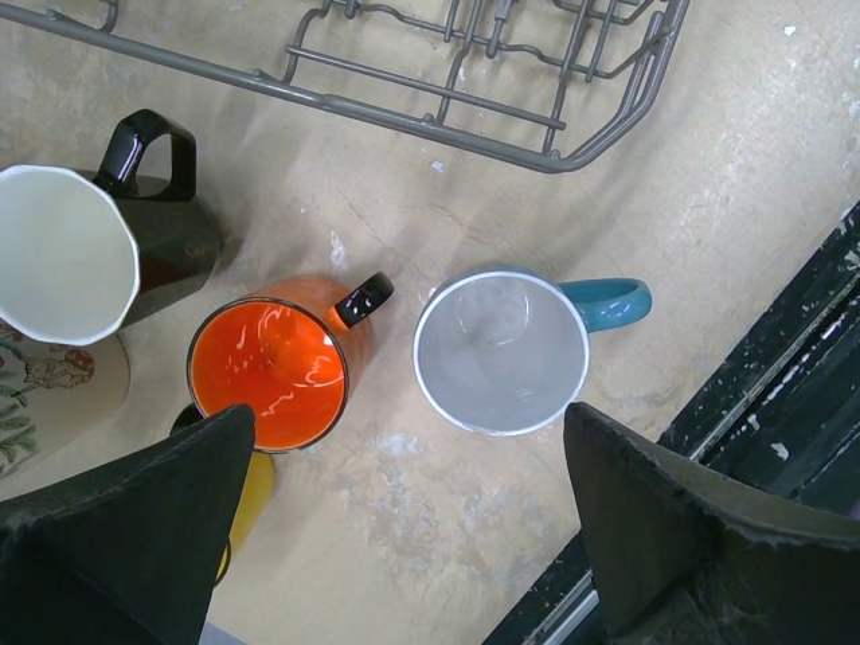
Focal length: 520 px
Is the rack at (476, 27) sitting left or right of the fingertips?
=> right
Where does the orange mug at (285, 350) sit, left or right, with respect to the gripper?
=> left
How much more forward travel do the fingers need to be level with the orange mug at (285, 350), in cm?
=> 14.8
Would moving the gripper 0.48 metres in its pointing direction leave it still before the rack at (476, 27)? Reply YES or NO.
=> NO
